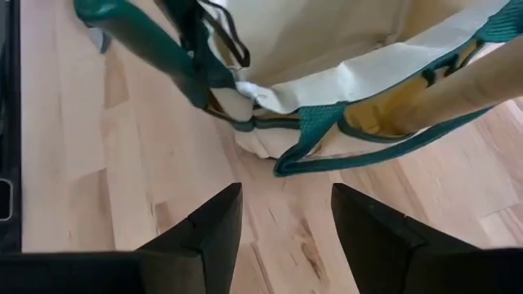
To slide the pale wooden handle @ [485, 84] to the horizontal centre of the photo, which way should it move, right or left? -> Left
Turned upside down, would this picture show the pale wooden handle @ [485, 84] on the gripper's right? -> No
